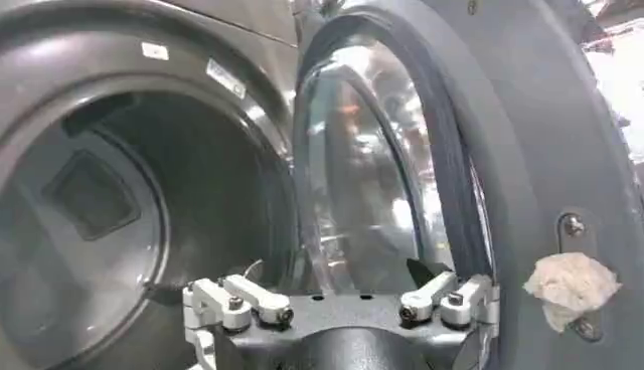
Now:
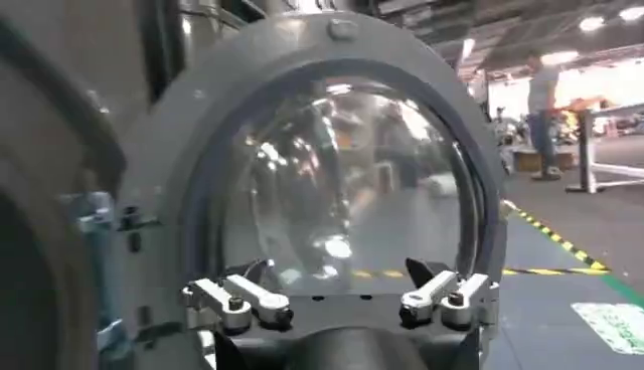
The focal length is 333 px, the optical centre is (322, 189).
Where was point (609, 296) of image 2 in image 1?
out of view
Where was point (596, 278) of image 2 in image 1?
out of view
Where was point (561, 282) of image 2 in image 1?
out of view
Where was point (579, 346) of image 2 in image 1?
out of view
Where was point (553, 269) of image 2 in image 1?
out of view
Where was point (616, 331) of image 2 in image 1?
out of view
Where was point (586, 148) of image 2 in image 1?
out of view
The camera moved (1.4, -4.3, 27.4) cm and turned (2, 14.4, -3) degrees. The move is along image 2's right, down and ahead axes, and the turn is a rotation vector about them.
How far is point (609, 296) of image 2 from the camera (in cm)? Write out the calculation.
Match in image 1: out of view, so can't triangulate
Depth ≈ 127.3 cm
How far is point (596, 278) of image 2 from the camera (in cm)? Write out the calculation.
Match in image 1: out of view, so can't triangulate
Depth ≈ 143.4 cm
